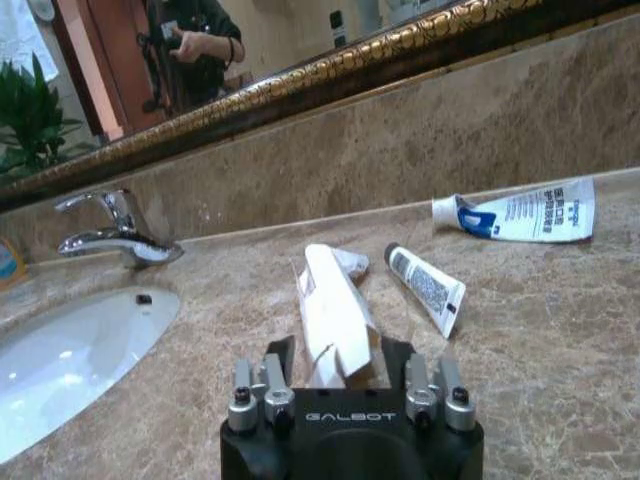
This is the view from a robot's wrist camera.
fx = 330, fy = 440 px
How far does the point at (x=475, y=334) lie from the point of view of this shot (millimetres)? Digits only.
237
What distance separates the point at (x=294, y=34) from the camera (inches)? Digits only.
108.0
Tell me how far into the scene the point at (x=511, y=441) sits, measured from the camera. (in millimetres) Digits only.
167
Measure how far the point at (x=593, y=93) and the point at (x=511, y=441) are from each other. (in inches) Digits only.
13.6
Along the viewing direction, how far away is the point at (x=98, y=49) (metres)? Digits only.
2.167
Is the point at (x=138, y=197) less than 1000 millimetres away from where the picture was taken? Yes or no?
yes
